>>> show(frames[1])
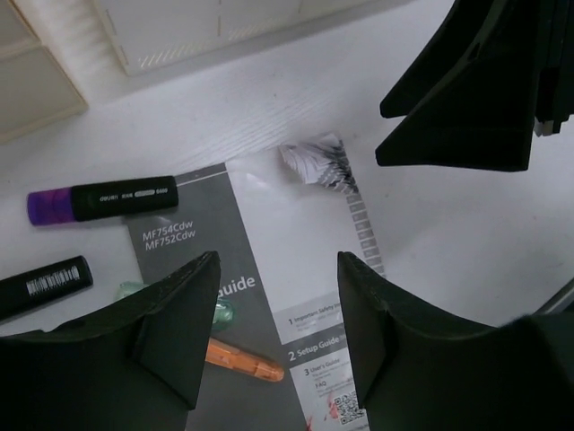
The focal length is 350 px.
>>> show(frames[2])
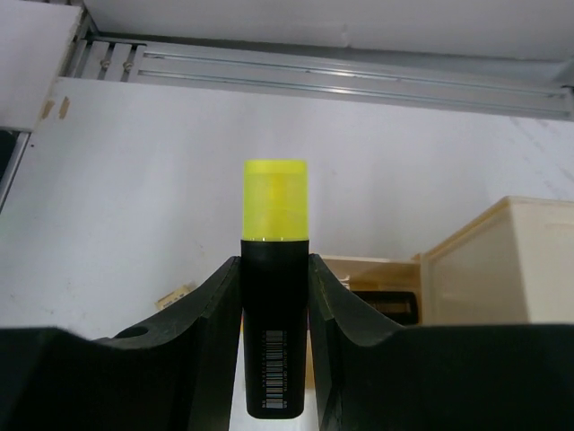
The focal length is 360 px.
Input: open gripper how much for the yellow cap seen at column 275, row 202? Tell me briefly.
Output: Around 1.0 inches, I'd say.
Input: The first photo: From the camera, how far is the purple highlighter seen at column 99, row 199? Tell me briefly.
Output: I'd say 9.9 inches.
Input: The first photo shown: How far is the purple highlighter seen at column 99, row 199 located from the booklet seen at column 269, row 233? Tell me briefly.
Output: Around 5.2 inches.
